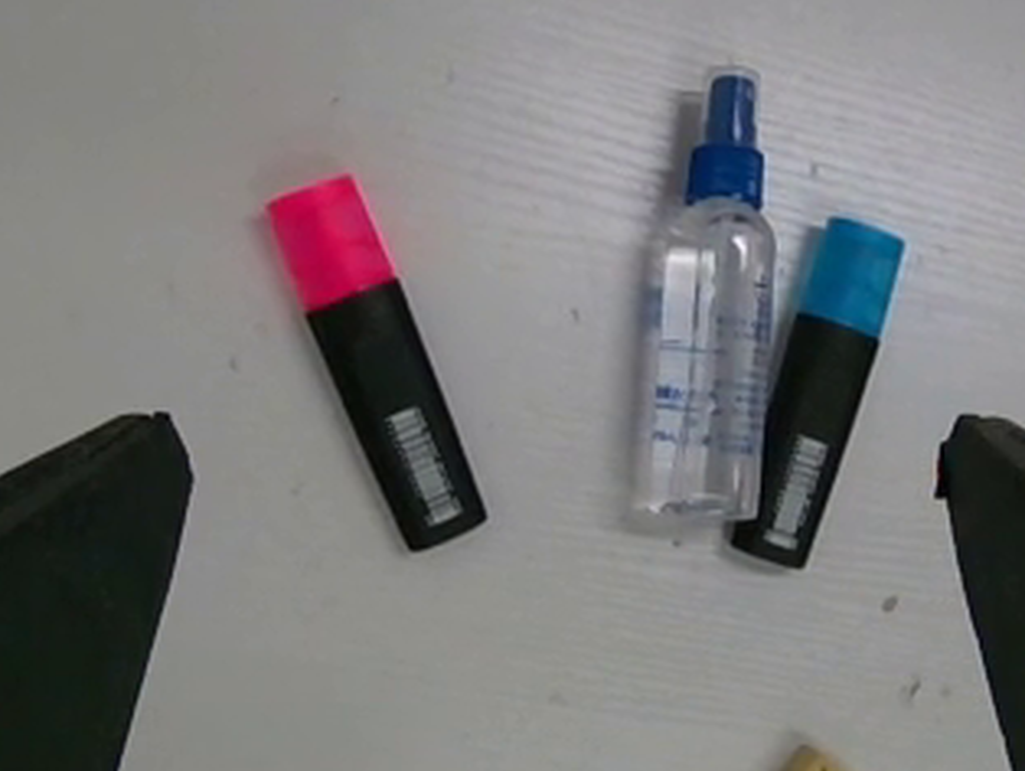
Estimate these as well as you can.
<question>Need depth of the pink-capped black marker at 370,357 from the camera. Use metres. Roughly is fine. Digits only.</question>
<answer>0.35</answer>
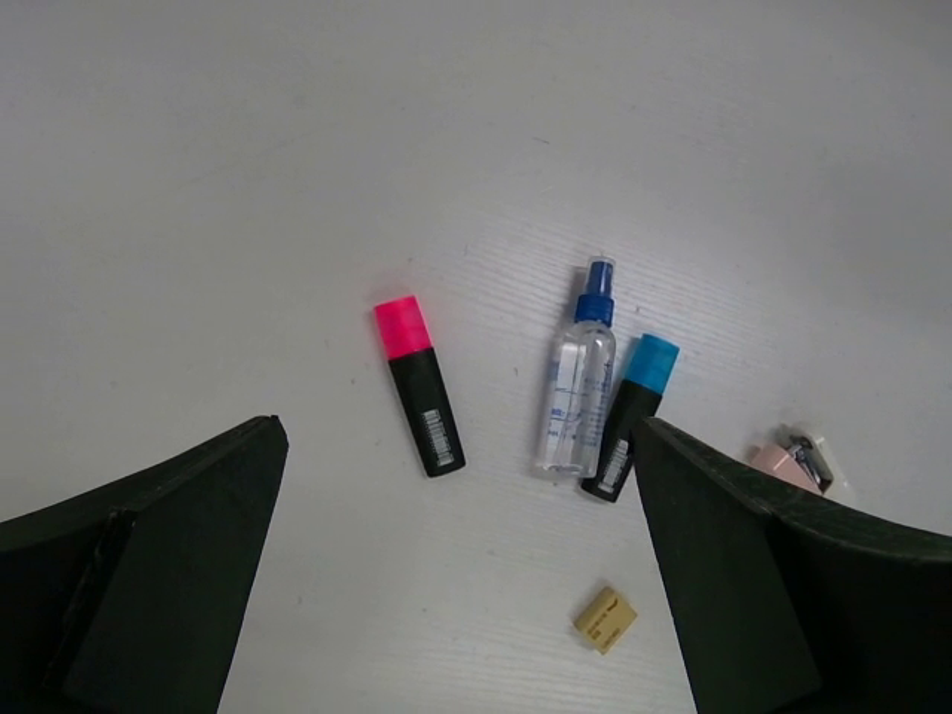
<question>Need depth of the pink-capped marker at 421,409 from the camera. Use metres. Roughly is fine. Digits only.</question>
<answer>0.33</answer>
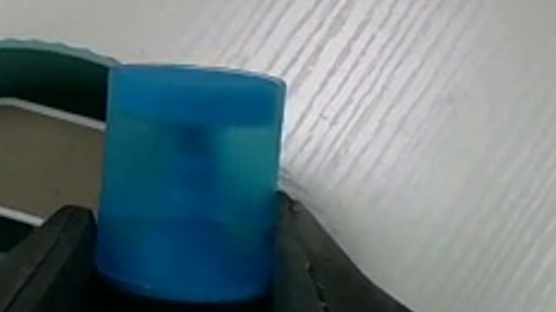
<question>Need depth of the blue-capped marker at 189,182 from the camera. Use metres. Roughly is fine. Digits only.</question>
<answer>0.13</answer>
